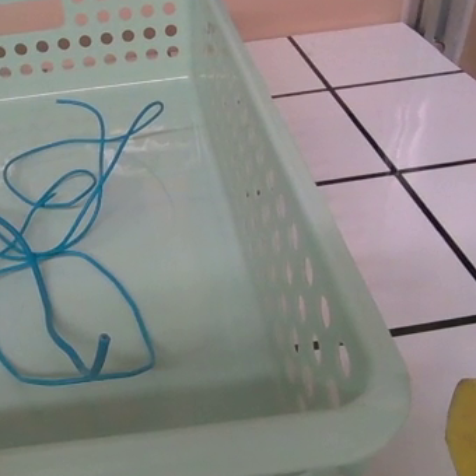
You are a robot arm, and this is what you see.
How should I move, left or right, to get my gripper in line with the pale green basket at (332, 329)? right
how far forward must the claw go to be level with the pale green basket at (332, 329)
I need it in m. 0.042
